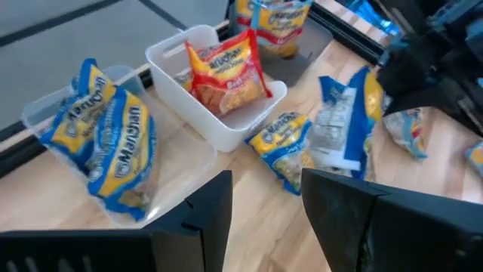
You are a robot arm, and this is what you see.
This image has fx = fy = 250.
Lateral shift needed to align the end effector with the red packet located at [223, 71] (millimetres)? Should be 41 mm to the left.
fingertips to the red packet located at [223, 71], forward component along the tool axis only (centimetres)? Still 28.5 cm.
